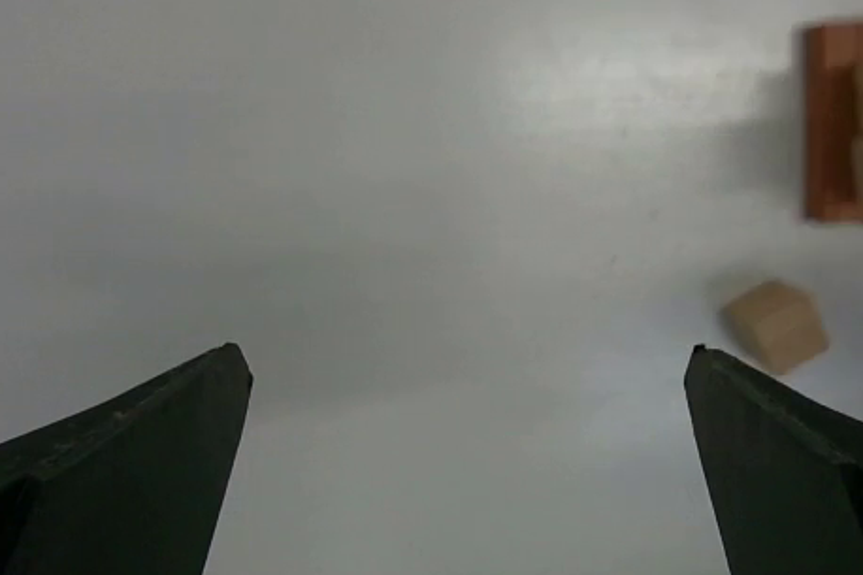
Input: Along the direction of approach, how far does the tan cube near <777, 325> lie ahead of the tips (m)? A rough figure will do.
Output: 0.11 m
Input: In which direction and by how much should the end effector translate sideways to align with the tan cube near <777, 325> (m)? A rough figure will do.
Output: 0.13 m right
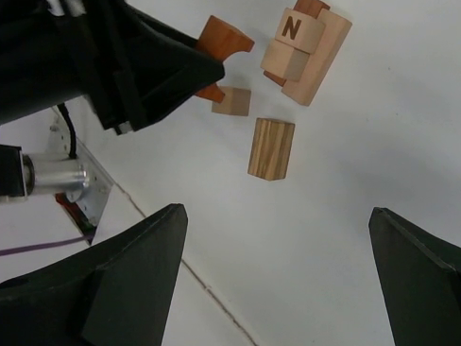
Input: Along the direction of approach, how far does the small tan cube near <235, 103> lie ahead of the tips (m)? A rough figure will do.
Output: 0.23 m
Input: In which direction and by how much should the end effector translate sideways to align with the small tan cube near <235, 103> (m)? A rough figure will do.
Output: 0.04 m left
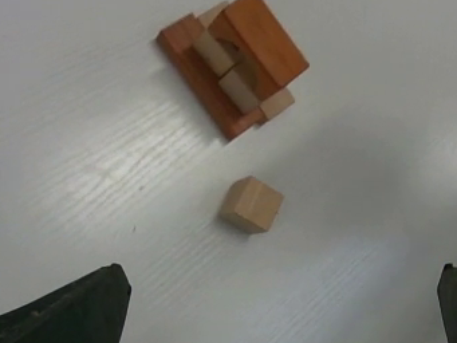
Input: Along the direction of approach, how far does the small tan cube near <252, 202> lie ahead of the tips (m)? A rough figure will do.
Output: 0.16 m
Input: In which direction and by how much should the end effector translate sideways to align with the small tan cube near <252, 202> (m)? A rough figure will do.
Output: 0.03 m left
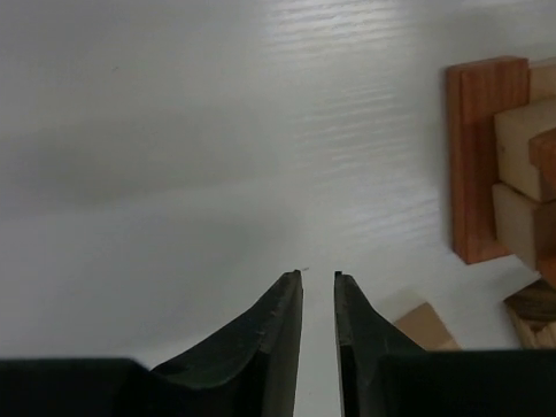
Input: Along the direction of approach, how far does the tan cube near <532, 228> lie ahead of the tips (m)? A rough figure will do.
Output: 0.03 m
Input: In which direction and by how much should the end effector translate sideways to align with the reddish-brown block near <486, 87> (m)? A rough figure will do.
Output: 0.07 m right
